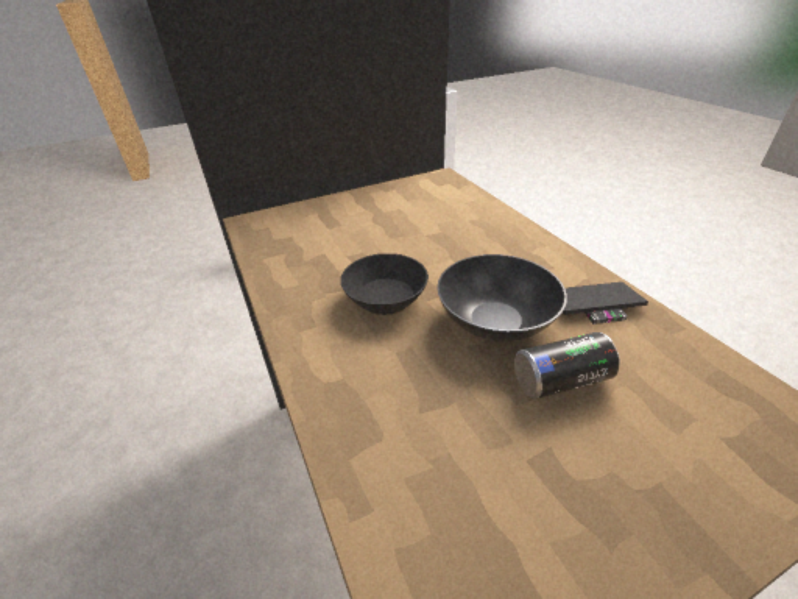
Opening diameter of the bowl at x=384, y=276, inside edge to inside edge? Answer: 143 mm
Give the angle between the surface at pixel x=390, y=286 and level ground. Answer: 2°
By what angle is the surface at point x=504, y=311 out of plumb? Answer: 89°
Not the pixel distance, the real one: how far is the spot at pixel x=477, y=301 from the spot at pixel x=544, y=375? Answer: 222 mm
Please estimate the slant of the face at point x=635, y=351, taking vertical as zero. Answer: 90°
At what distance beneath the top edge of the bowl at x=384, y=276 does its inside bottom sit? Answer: 39 mm
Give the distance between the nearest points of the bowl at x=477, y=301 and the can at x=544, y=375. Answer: 22 mm
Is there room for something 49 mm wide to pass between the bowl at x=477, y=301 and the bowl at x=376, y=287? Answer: no
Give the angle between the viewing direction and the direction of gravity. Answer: 52°
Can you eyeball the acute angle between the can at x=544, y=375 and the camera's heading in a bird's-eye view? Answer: 76°
